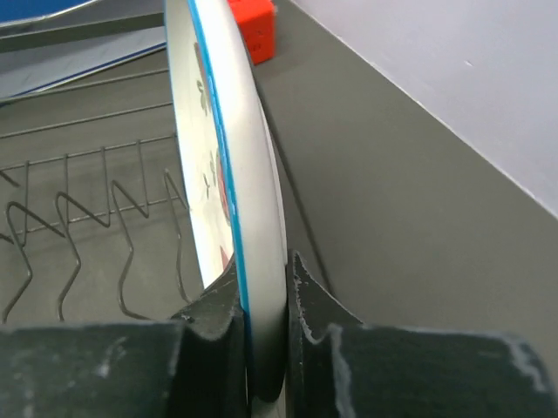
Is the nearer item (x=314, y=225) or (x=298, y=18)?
(x=314, y=225)

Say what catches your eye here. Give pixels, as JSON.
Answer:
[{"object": "white plate", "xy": [213, 165]}]

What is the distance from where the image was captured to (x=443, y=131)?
325 mm

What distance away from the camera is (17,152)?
0.309m

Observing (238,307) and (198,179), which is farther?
(198,179)

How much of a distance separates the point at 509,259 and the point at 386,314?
0.115m

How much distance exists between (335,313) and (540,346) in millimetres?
253

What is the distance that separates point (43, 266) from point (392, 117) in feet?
1.088

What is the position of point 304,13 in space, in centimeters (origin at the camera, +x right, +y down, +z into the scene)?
(3.0, -23.0, 39.2)

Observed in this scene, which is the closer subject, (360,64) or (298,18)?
(360,64)

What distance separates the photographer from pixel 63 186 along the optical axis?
0.295m

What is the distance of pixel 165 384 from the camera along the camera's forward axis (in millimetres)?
35

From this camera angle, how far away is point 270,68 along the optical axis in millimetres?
356

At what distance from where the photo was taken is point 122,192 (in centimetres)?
29.0

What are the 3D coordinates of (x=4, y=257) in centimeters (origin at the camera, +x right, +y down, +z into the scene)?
(-21.8, 3.6, 26.8)

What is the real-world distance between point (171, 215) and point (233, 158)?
0.220 m

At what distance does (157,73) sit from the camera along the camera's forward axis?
0.351 meters

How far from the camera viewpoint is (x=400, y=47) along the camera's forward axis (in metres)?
0.321
